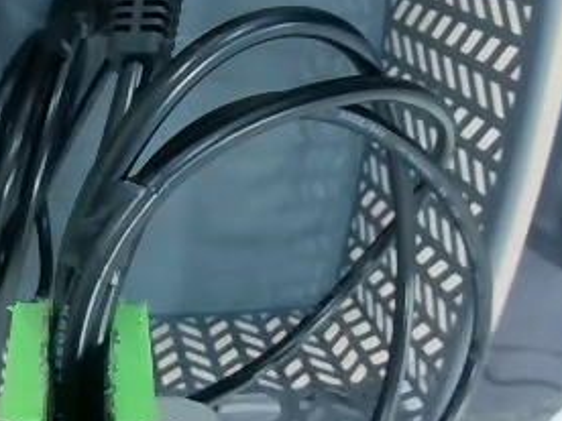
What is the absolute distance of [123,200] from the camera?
0.13 m

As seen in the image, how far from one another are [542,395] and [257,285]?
68.68 inches

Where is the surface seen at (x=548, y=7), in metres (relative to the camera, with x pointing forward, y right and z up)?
(0.265, 0.105, 0.075)

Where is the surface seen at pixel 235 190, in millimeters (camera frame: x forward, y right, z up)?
(393, -24, 11)

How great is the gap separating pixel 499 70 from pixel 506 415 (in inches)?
71.55

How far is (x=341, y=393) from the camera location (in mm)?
380

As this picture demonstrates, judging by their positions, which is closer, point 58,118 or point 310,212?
point 58,118

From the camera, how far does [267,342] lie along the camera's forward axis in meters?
0.41

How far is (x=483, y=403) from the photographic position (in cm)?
186.3

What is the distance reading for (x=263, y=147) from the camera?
1.269 feet

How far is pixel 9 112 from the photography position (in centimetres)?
20.7

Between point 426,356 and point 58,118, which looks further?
point 426,356

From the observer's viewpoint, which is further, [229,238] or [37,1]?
[229,238]

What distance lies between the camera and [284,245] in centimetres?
41.7

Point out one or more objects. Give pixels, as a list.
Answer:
- power cable [300, 25]

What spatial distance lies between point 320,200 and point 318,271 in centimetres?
4.6

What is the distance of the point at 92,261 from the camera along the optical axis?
0.435ft

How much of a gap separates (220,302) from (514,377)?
161.4 cm
